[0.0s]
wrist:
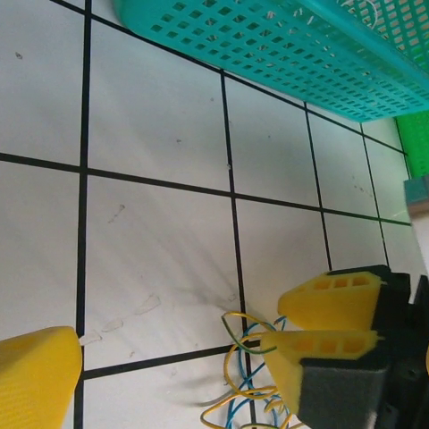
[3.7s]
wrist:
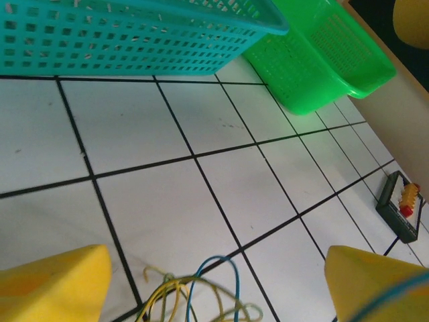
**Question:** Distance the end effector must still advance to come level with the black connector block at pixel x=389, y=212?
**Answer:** 254mm or so.

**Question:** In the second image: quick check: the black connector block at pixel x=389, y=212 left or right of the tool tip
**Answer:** Looks like right.

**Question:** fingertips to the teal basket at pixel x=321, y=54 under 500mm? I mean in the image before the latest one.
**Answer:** yes

